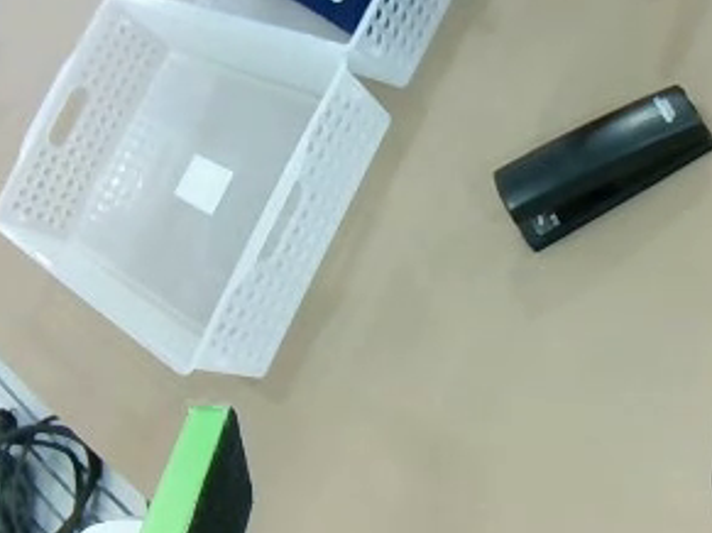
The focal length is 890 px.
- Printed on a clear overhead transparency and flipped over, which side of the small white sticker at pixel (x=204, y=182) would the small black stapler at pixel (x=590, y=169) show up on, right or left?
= left
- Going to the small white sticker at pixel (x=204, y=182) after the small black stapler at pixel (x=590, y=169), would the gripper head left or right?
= left
